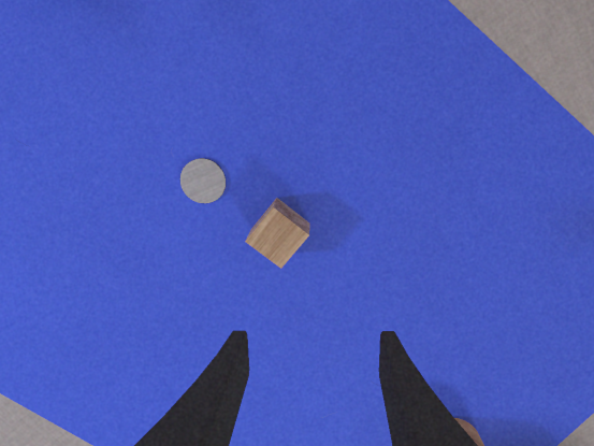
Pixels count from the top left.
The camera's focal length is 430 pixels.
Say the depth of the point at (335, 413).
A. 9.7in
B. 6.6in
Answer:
A
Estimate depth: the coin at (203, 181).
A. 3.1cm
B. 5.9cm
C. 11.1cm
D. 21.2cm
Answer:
D
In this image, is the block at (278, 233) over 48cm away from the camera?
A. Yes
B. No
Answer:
B
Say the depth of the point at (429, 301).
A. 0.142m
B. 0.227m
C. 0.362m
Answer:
B
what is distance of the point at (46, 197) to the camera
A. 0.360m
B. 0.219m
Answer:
B
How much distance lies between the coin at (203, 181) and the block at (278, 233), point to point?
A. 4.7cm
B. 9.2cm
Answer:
A
